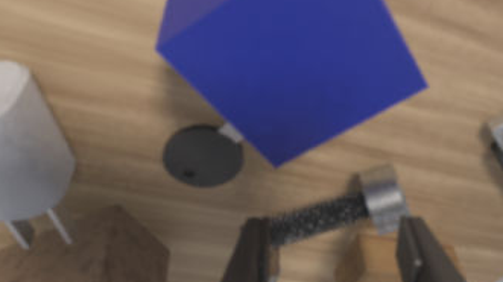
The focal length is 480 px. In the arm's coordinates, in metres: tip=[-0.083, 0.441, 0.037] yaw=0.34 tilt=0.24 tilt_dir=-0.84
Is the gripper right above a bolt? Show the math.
Bolt: at (345, 209)
Spot straight below the gripper: (318, 154)
Error right in the picture: about 0.008 m
Error up in the picture: about -0.013 m
Picture right, in the arm's axes = (cos(yaw), sin(yaw)) = (cos(0.34), sin(0.34)) = (0.943, 0.333)
Picture up, in the arm's axes = (-sin(yaw), cos(yaw)) = (-0.333, 0.943)
Move = error right * picture right + error up * picture up = 0.008 * (0.943, 0.333) + (-0.013) * (-0.333, 0.943) = (0.012, -0.010) m
Target = tip + move = (-0.083, 0.441) + (0.012, -0.010) = (-0.071, 0.431) m
Distance to move = sqrt(0.012^2 + (-0.010)^2) = 0.016 m
Lined up (within 0.02 m)? 0.016 < 0.02, so yes
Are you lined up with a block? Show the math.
Block: at (374, 275)
Spot straight below the gripper: (318, 154)
Error right in the picture: about 0.021 m
Error up in the picture: about -0.050 m
Picture right, in the arm's axes = (cos(yaw), sin(yaw)) = (cos(0.34), sin(0.34)) = (0.943, 0.333)
Picture up, in the arm's axes = (-sin(yaw), cos(yaw)) = (-0.333, 0.943)
Move = error right * picture right + error up * picture up = 0.021 * (0.943, 0.333) + (-0.050) * (-0.333, 0.943) = (0.036, -0.040) m
Target = tip + move = (-0.083, 0.441) + (0.036, -0.040) = (-0.047, 0.401) m
Distance to move = sqrt(0.036^2 + (-0.040)^2) = 0.054 m
Lined up (within 0.02 m)? 0.054 >= 0.02, so no
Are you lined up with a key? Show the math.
Key: at (204, 155)
Spot straight below the gripper: (318, 154)
Error right in the picture: about -0.037 m
Error up in the picture: about 0.006 m
Picture right, in the arm's axes = (cos(yaw), sin(yaw)) = (cos(0.34), sin(0.34)) = (0.943, 0.333)
Picture up, in the arm's axes = (-sin(yaw), cos(yaw)) = (-0.333, 0.943)
Move = error right * picture right + error up * picture up = -0.037 * (0.943, 0.333) + 0.006 * (-0.333, 0.943) = (-0.037, -0.007) m
Target = tip + move = (-0.083, 0.441) + (-0.037, -0.007) = (-0.120, 0.434) m
Distance to move = sqrt((-0.037)^2 + (-0.007)^2) = 0.038 m
Lined up (within 0.02 m)? 0.038 >= 0.02, so no
